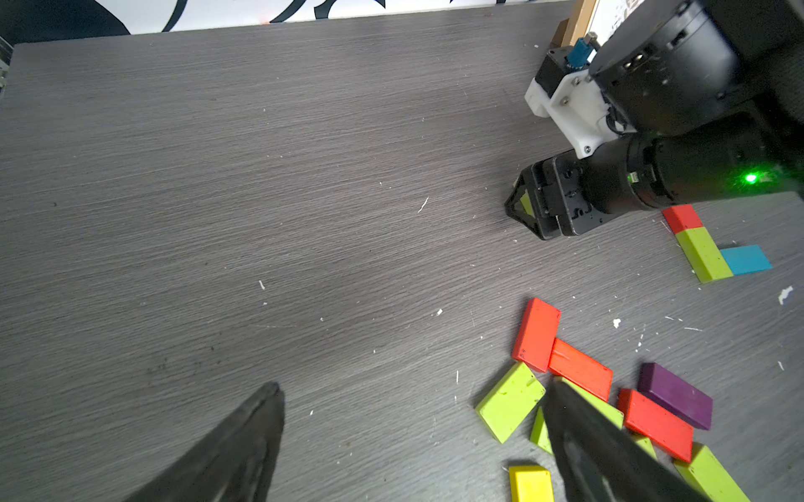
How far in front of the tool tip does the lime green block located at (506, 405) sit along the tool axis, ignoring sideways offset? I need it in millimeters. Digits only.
94
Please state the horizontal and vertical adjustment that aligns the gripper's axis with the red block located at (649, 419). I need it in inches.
right 8.4, down 6.2
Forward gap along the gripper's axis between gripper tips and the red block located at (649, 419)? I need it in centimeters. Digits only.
9.3
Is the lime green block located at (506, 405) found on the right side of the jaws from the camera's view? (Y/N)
Y
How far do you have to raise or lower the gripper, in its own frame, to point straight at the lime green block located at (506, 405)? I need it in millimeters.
down 140
